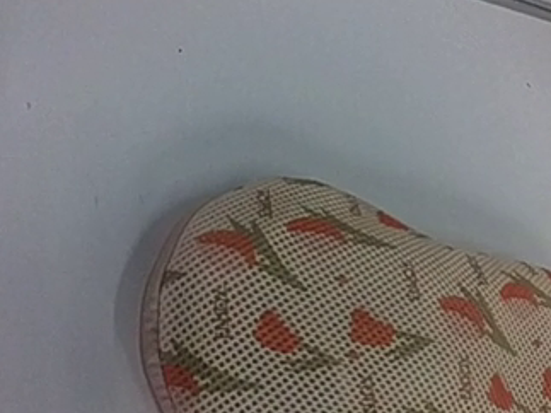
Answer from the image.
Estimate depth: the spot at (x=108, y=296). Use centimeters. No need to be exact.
It's about 29 centimeters away.

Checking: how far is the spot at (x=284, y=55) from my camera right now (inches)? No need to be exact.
Its depth is about 16 inches.

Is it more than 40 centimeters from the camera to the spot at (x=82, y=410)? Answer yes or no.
No

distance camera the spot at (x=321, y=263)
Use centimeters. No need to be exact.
It's about 27 centimeters away.

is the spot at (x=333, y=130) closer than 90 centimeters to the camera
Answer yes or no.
Yes

